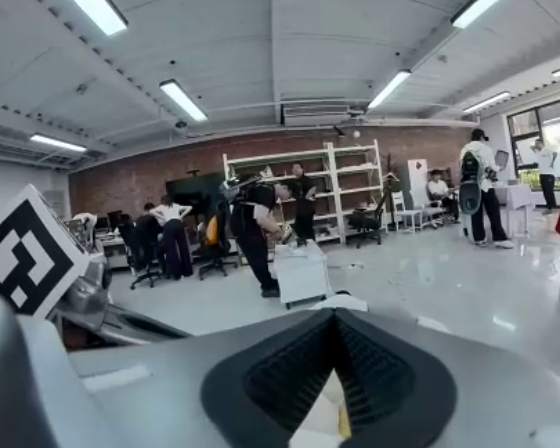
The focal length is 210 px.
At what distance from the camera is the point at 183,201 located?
13.112ft

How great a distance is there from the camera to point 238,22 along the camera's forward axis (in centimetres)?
162.7

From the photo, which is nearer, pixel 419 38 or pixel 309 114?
pixel 419 38

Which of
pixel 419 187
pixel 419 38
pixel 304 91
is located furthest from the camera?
pixel 419 187

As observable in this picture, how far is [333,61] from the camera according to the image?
91.62 inches

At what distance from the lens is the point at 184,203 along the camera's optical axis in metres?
4.00

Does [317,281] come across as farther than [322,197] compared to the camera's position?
No

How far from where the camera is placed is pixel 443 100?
322.5 cm

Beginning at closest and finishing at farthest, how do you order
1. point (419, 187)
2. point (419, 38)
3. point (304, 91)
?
1. point (419, 38)
2. point (304, 91)
3. point (419, 187)

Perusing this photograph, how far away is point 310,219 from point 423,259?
1.79 meters

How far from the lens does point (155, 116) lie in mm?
3213

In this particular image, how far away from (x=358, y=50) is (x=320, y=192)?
2703 millimetres

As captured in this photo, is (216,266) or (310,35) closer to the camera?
(310,35)

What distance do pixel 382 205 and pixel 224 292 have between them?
279.8 cm

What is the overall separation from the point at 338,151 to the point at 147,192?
4.16 metres

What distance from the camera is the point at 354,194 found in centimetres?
424.8

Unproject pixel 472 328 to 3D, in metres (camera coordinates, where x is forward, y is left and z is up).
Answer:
(0.926, -1.196, -0.742)

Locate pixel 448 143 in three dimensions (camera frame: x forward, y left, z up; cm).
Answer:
(405.1, -434.2, 214.8)

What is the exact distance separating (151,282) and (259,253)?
2.31m

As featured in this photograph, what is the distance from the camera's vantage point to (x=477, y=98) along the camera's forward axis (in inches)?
106.17

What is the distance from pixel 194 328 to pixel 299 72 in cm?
340.4

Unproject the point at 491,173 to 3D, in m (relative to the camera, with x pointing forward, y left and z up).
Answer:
(1.734, -2.656, 0.624)

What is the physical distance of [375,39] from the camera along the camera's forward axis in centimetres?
178.0
